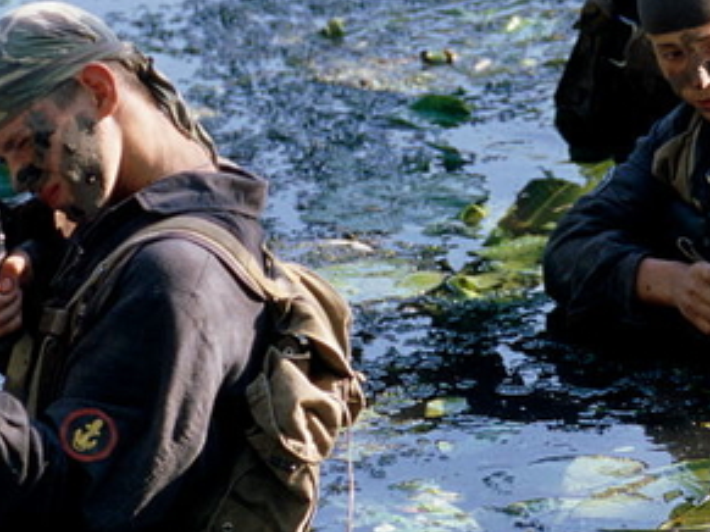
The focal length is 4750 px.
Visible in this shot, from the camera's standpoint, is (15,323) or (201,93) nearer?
(15,323)

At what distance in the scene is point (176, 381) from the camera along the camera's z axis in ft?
25.4

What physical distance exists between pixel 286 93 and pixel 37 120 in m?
5.29

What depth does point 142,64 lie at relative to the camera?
8.46 metres

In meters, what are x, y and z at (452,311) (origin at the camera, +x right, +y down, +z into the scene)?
(0.22, 0.10, 10.87)

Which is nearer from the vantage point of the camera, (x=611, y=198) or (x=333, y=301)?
(x=333, y=301)

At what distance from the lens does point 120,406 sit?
308 inches

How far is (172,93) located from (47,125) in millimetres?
496

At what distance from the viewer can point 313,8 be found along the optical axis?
1457 centimetres

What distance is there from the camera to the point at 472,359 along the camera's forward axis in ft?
34.2

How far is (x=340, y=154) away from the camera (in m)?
12.6

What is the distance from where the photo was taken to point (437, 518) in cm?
902

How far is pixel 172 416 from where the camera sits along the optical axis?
775 centimetres

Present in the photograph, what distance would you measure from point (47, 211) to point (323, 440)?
0.79m

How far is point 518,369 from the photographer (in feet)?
33.8

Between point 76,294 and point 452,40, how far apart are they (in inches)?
239

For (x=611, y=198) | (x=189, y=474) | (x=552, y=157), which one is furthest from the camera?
(x=552, y=157)

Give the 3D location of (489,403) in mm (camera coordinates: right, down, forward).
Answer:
(282, 290, 10019)

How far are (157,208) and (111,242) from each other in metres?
0.11

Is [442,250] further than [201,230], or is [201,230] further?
[442,250]

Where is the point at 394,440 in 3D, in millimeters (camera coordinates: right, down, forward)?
(80, 356, 9709)

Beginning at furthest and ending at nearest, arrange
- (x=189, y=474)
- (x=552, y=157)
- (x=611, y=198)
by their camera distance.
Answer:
(x=552, y=157) > (x=611, y=198) > (x=189, y=474)

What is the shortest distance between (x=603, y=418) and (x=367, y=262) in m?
1.71
